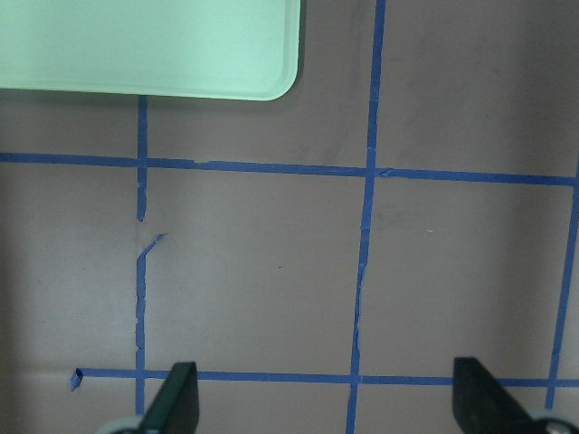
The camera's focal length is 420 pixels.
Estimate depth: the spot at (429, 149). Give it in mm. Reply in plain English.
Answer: About 455mm.
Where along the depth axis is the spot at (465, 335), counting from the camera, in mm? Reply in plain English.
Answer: Roughly 481mm.
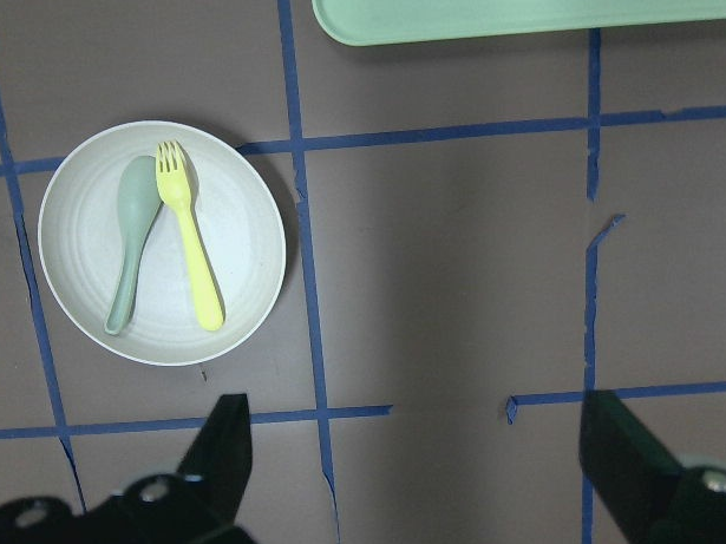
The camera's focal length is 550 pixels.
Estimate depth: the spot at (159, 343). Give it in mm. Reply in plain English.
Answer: About 480mm.
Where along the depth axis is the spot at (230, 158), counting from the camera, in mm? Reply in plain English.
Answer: Roughly 436mm.
